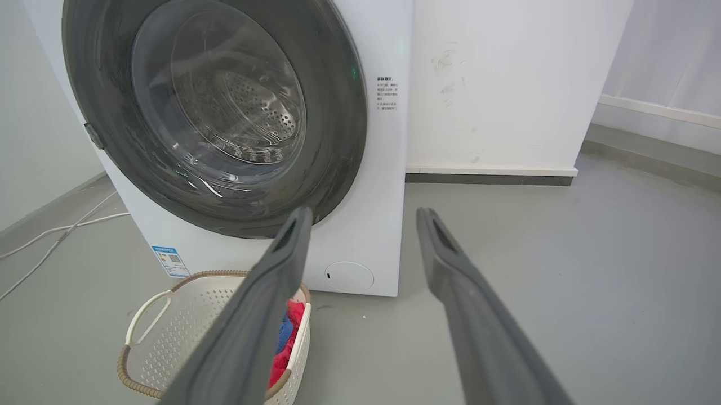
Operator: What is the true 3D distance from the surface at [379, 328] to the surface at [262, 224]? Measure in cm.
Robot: 35.4 centimeters
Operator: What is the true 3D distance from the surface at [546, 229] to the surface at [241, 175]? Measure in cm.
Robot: 91.3 centimeters
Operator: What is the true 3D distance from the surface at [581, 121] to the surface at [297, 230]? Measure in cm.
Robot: 121.3 centimeters
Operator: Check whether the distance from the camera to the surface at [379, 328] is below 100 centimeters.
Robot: yes
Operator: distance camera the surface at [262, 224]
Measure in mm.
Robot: 530 millimeters
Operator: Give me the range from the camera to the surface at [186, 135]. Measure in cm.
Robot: 54.7 centimeters
